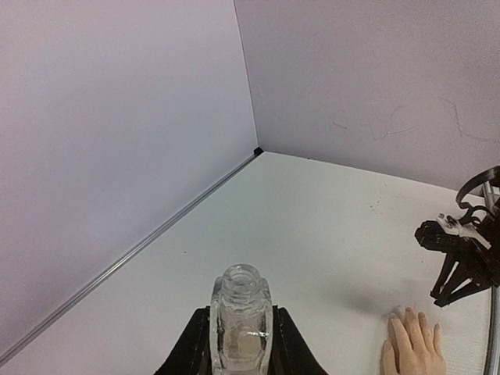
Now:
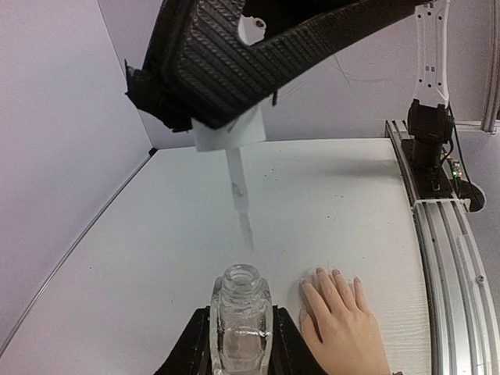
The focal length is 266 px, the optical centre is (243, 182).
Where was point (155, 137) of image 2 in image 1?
[262, 136]
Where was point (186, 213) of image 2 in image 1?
[291, 224]
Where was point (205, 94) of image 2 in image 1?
moved
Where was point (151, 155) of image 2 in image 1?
[256, 154]
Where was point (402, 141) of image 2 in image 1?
[495, 203]
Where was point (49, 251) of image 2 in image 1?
[142, 225]
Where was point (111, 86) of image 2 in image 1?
[233, 80]
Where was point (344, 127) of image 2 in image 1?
[446, 175]
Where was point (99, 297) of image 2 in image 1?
[191, 284]
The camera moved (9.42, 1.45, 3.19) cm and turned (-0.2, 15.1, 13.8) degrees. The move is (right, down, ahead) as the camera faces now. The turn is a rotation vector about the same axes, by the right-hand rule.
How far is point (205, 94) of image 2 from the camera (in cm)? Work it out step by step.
In image 1: it moved, so can't triangulate
Estimated depth ≈ 4.4 cm
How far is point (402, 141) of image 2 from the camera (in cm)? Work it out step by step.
In image 1: (495, 203)
Lens distortion: too large to triangulate
Estimated depth ≈ 55.1 cm
